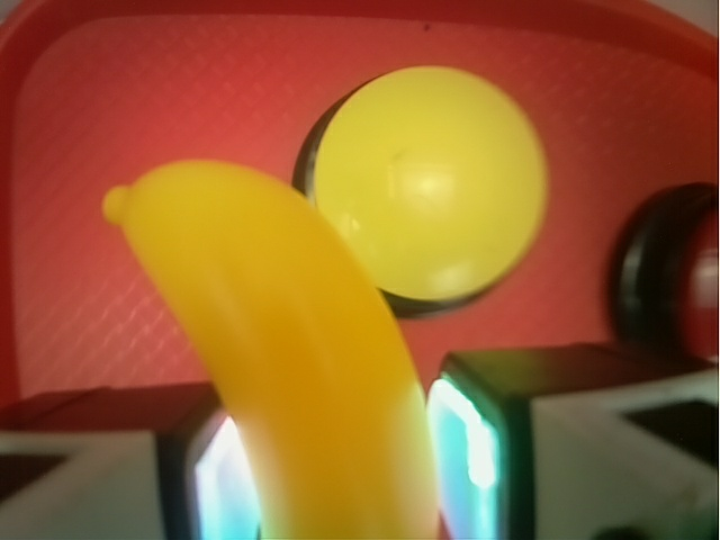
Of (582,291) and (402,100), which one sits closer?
(402,100)

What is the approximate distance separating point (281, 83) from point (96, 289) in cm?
10.9

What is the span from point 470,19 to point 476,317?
119mm

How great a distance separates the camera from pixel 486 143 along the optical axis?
10.6 centimetres

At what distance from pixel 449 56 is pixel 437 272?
0.09m

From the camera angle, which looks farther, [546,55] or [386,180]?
[546,55]

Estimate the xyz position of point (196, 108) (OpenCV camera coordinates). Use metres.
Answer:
(-0.057, -0.065, 0.141)

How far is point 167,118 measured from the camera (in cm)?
14.1

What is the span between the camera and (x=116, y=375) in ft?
0.47

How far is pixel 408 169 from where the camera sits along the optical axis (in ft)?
0.34

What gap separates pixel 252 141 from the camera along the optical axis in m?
0.14

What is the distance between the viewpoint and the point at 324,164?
0.10m

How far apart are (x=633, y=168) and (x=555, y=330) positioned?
0.08 meters

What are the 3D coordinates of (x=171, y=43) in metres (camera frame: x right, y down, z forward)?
(-0.067, -0.092, 0.139)

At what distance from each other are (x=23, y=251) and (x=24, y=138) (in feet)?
0.15

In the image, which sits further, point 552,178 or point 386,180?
point 552,178

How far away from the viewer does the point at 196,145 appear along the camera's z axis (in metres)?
0.14

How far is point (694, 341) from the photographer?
12.1 cm

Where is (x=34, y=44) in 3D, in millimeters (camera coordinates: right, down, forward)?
(-125, -93, 132)

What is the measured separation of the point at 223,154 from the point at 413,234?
8.3cm

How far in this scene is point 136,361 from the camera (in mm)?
145
